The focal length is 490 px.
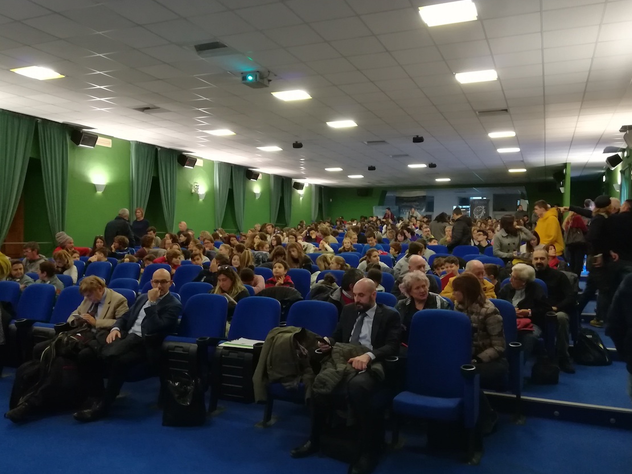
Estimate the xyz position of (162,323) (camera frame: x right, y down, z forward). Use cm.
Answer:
(-121, 68, 382)

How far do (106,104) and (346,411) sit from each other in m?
6.74

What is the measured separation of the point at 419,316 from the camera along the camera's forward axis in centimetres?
323

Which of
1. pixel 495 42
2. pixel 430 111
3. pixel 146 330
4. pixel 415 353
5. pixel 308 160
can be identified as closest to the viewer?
pixel 415 353

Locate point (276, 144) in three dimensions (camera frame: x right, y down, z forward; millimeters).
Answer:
(-919, -2156, 11296)

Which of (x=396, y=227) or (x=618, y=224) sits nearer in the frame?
(x=618, y=224)

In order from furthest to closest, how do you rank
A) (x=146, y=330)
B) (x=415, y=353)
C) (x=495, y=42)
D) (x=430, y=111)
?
(x=430, y=111) → (x=495, y=42) → (x=146, y=330) → (x=415, y=353)

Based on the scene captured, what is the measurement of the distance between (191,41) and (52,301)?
3020 mm

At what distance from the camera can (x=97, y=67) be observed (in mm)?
6005

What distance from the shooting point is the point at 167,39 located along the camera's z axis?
5.05 meters

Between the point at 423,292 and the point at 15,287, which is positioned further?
the point at 15,287

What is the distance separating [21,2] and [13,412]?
3.42 meters

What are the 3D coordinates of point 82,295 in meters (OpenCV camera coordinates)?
(-2.11, 0.52, 4.39)

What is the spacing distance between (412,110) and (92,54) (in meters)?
4.76

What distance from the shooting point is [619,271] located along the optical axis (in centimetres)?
522

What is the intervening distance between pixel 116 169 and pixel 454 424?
9.88 meters

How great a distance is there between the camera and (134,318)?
402 centimetres

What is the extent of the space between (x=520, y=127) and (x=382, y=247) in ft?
11.7

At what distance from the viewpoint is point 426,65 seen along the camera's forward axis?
223 inches

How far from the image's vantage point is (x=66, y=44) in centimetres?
525

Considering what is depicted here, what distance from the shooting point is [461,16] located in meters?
4.36

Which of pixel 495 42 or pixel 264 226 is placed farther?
pixel 264 226

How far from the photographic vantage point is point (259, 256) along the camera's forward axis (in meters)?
7.18
